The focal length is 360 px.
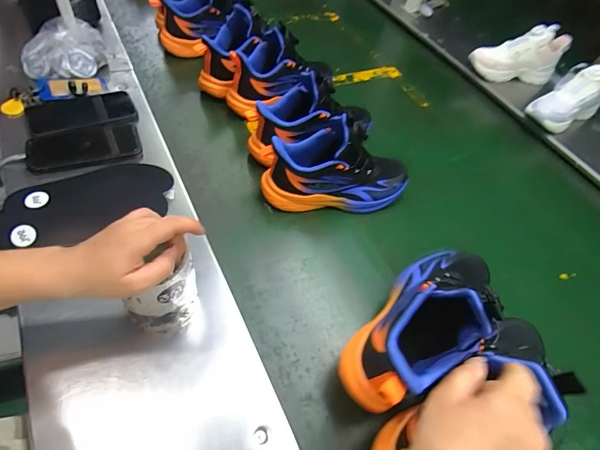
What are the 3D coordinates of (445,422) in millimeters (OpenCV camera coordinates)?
(86, 118, 216)

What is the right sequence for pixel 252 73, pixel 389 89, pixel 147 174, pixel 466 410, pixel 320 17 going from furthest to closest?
pixel 320 17
pixel 389 89
pixel 252 73
pixel 147 174
pixel 466 410

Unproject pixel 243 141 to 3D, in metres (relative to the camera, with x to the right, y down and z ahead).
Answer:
(-0.109, -0.162, 0.701)

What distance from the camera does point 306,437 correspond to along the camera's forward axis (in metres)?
0.42

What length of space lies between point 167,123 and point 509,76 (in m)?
0.88

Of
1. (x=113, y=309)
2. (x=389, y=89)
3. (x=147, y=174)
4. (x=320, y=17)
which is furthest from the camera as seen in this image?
(x=320, y=17)

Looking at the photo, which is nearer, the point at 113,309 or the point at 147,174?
the point at 113,309

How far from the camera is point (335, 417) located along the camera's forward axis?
0.44 meters

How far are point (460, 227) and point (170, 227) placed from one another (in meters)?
0.51

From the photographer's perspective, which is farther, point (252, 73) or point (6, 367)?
point (6, 367)

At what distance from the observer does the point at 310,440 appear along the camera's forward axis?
0.41 metres

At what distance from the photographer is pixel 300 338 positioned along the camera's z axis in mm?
484

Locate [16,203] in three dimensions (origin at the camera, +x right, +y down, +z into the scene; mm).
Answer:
(-390, -30, 498)

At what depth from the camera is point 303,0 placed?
119.2 centimetres

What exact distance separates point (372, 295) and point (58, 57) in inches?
28.17

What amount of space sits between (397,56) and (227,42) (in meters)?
0.59

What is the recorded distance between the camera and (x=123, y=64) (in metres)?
0.75

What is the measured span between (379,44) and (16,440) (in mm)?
1200

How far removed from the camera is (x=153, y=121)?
2.226 feet

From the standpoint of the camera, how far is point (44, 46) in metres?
0.69

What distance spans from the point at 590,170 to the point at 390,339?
754 millimetres

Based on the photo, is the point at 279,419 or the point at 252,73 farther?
the point at 252,73

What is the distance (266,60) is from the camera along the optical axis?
30.08 inches
